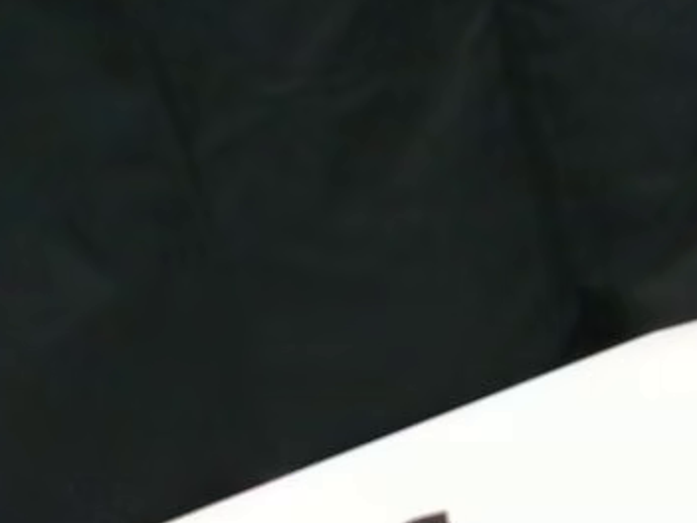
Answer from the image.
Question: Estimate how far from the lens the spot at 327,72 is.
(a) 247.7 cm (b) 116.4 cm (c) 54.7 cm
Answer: c

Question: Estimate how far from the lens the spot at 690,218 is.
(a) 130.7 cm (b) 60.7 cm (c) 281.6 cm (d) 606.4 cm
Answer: b

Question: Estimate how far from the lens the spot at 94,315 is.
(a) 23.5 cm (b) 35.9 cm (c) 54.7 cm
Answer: c

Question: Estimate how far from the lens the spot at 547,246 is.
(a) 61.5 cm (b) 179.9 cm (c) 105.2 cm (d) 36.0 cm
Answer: a

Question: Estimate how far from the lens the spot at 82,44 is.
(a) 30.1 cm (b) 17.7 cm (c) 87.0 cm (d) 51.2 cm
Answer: d

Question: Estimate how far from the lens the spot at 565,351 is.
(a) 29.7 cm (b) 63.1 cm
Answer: b

